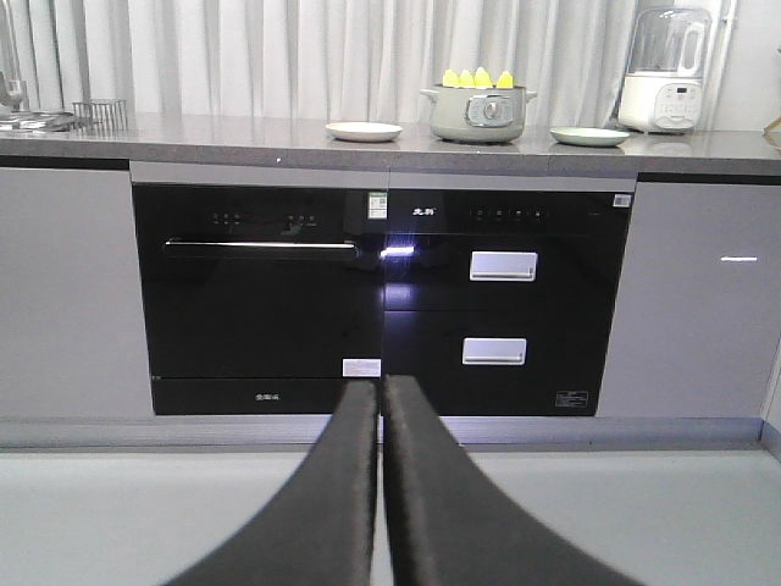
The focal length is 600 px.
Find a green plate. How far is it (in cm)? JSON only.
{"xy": [588, 136], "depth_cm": 148.8}
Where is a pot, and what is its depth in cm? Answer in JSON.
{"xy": [478, 116], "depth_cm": 144.4}
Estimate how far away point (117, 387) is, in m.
1.54
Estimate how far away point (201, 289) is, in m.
1.46
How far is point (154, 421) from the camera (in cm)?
158.4
